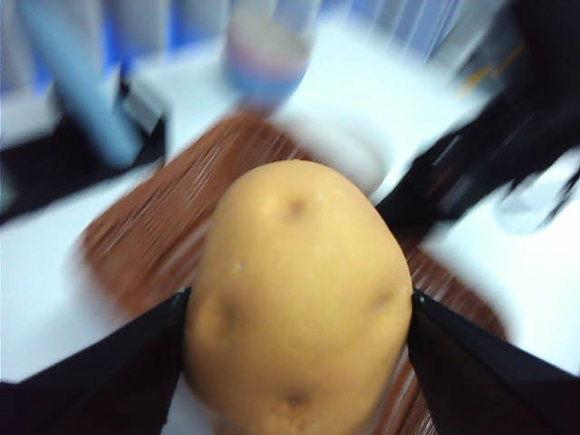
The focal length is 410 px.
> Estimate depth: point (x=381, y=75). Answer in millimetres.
I'd estimate 893 millimetres.
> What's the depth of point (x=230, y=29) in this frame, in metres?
The camera is 0.685 metres from point (x=230, y=29).
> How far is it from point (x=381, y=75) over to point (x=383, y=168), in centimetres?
Best guess: 32.1 centimetres.
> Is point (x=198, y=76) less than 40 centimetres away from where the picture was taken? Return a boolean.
False
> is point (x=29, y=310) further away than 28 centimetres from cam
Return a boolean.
True
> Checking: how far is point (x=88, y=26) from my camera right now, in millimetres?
Looks like 657 millimetres.
